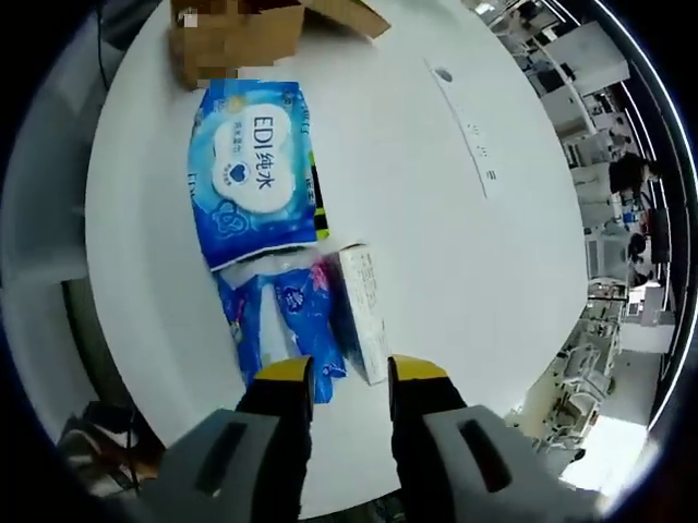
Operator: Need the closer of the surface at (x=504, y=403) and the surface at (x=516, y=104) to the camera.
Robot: the surface at (x=504, y=403)
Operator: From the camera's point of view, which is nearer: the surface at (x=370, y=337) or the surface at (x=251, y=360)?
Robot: the surface at (x=251, y=360)
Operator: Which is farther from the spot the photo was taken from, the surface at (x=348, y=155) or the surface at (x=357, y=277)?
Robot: the surface at (x=348, y=155)
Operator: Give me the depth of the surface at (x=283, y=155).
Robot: 7.1 in
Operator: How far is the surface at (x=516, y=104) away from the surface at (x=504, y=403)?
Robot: 27.9 in
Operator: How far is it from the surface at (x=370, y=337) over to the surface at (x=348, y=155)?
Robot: 7.4 in
